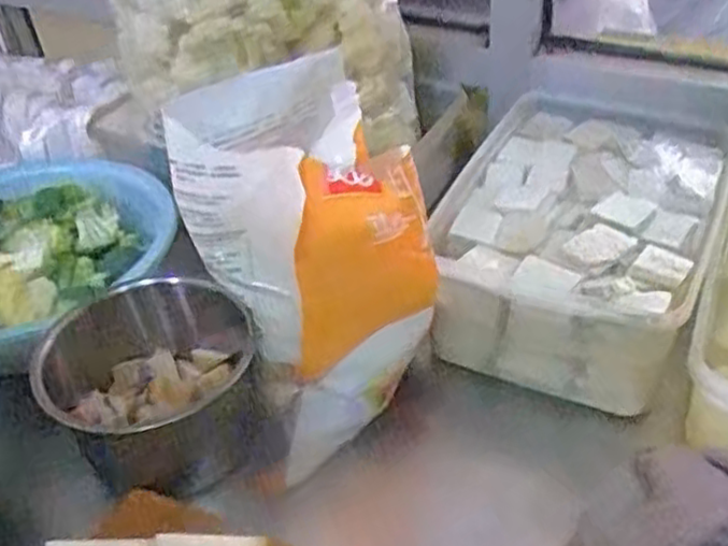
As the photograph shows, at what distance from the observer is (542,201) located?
590 millimetres

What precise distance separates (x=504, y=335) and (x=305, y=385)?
0.461 ft

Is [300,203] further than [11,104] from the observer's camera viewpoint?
No

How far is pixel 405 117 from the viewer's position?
2.273 ft

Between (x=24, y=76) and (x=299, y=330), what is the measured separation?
0.576 m

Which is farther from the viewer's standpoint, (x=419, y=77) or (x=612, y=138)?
(x=419, y=77)

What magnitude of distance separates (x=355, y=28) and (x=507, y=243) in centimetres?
21.1

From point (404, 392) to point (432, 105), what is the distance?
29.6cm

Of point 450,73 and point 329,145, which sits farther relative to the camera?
point 450,73

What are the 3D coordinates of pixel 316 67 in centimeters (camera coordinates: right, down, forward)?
(-2.9, -12.7, 48.6)

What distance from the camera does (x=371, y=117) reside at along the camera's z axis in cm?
64.4

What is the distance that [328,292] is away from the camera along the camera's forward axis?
0.501 meters

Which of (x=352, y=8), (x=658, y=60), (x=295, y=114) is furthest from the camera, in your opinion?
(x=658, y=60)

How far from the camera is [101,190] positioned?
65.5 cm

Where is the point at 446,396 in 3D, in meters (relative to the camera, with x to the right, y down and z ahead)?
(0.063, 0.094, 0.596)

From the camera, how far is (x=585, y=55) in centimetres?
71.9

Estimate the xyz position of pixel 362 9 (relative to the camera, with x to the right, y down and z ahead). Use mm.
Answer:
(-1, -204, 605)

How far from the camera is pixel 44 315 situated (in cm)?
56.7

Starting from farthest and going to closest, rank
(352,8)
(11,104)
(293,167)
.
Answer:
(11,104)
(352,8)
(293,167)

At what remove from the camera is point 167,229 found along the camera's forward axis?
0.608 metres

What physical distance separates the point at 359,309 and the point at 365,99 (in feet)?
0.649

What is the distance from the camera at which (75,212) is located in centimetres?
64.6

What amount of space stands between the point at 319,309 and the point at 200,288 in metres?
0.110
